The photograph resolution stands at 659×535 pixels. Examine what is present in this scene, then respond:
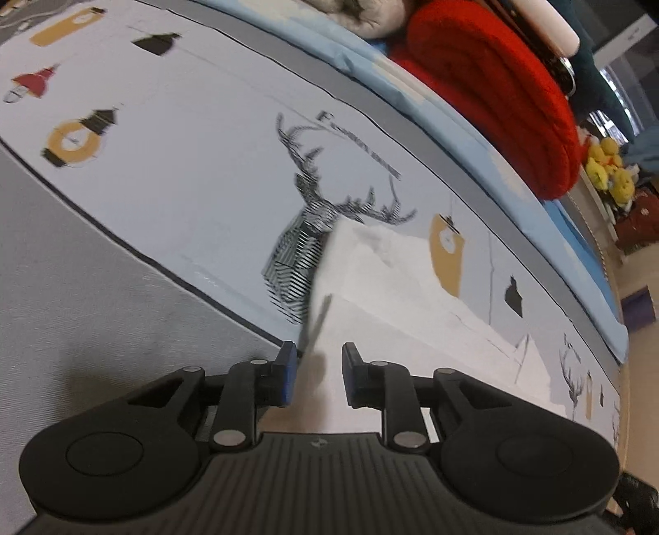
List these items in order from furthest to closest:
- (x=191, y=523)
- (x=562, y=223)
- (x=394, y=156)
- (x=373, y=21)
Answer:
1. (x=562, y=223)
2. (x=373, y=21)
3. (x=394, y=156)
4. (x=191, y=523)

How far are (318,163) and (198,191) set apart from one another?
0.129 metres

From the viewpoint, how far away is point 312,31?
394mm

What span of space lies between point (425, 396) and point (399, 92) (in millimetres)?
479

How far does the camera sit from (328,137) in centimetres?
32.0

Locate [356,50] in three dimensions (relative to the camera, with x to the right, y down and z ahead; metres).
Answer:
(0.058, -0.385, 0.417)

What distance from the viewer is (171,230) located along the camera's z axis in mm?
201

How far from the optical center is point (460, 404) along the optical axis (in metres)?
0.071

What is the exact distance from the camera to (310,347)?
0.209m

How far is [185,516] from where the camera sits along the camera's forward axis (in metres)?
0.036

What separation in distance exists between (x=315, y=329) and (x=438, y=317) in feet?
0.477

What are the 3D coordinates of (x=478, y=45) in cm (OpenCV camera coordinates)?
(30.1, -44.3, 40.5)

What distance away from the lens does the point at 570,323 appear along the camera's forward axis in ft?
1.698

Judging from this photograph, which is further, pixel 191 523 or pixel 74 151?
pixel 74 151

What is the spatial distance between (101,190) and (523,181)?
81.3cm

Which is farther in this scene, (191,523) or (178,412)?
(178,412)

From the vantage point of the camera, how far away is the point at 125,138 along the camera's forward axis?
0.203 metres

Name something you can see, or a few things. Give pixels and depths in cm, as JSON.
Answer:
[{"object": "small white garment", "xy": [395, 296], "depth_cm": 27.3}, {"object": "rolled red blanket", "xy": [494, 90], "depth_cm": 47.4}, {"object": "deer drawing", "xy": [317, 230], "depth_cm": 26.5}, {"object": "thin grey strap", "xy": [323, 314], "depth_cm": 22.8}, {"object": "light blue sheet", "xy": [452, 123], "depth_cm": 48.3}]
